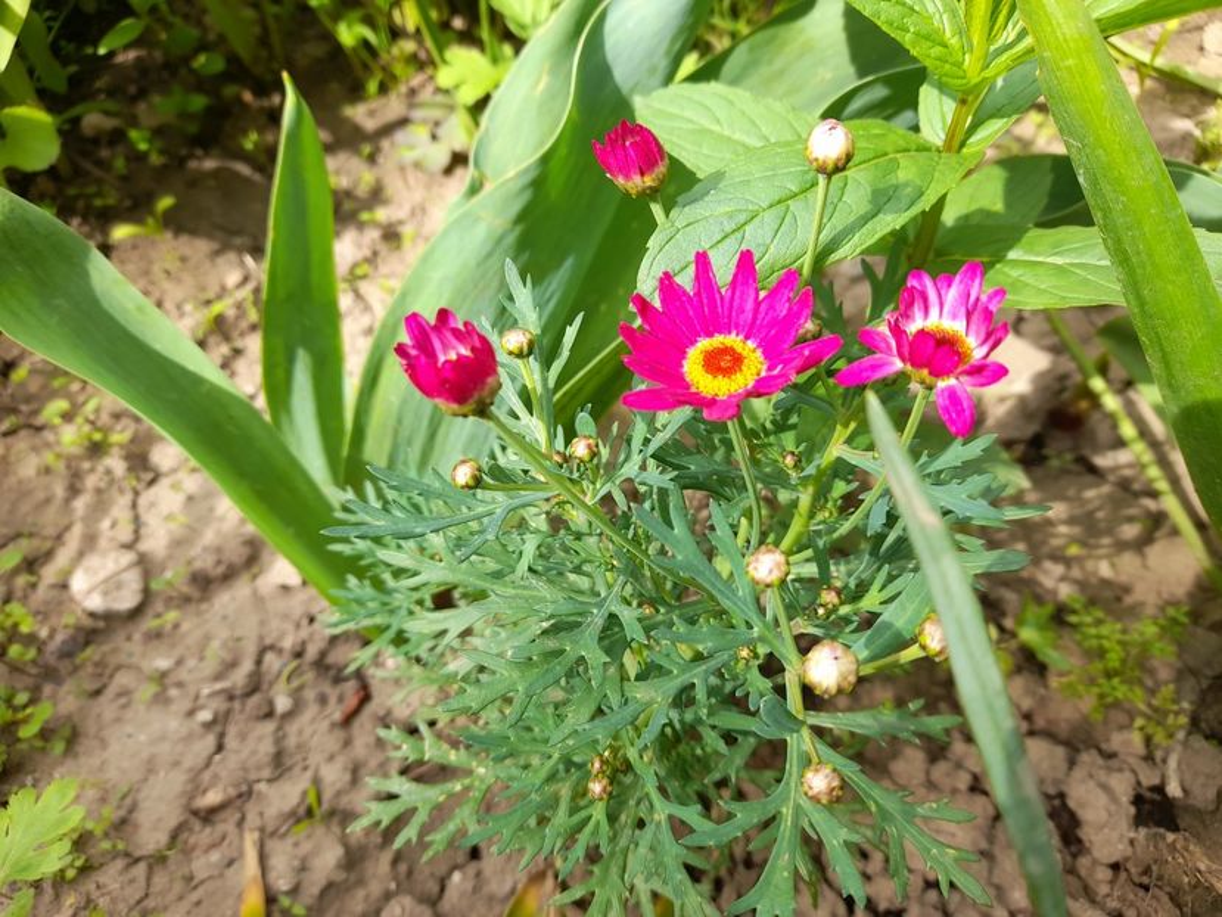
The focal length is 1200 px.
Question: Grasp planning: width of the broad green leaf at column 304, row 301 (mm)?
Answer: 22 millimetres

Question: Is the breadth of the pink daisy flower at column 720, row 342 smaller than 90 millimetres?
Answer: yes

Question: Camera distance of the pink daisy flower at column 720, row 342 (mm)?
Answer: 261 millimetres

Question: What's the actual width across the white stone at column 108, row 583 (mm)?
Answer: 26 millimetres

